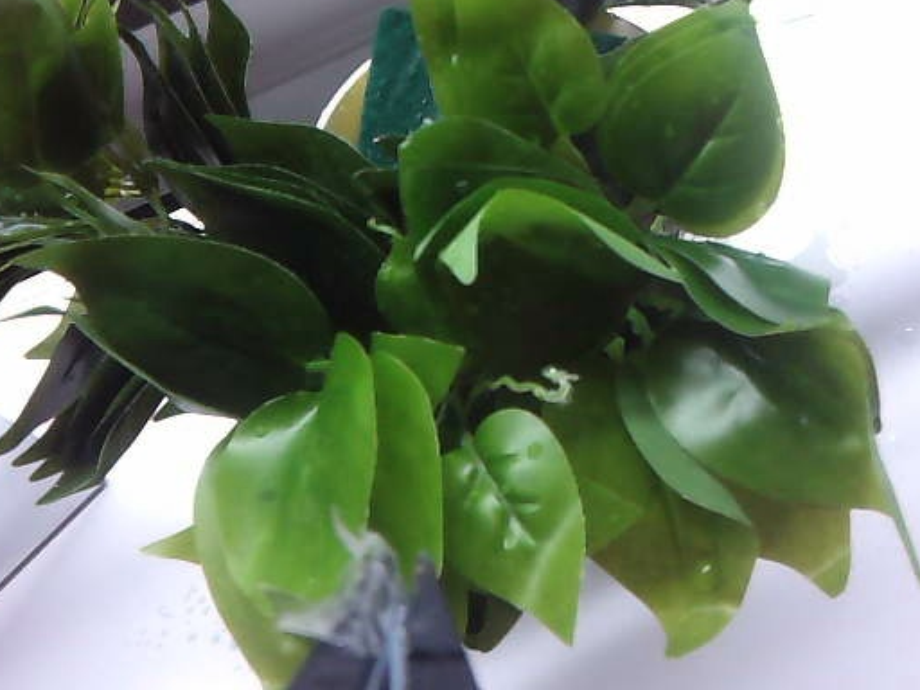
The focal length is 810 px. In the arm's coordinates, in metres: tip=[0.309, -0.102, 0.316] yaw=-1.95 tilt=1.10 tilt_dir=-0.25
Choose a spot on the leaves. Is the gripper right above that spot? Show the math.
Leaves: pixel (502, 259)
Spot straight below the gripper: below the picture
Gap right in the picture ≈ 0.003 m
Gap up in the picture ≈ 0.077 m
Picture right, in the arm's axes = (cos(yaw), sin(yaw)) = (cos(-1.95), sin(-1.95)) = (-0.370, -0.929)
Picture up, in the arm's axes = (-sin(yaw), cos(yaw)) = (0.929, -0.370)
Move = gap right · picture right + gap up · picture up = 0.003 · (-0.370, -0.929) + 0.077 · (0.929, -0.370) = (0.070, -0.031) m
New position = tip + move = (0.309, -0.102) + (0.070, -0.031) = (0.379, -0.133) m
Length of the move = √(0.070² + (-0.031)²) = 0.077 m
Lined up (within 0.02 m)? 0.077 ≥ 0.02, so no
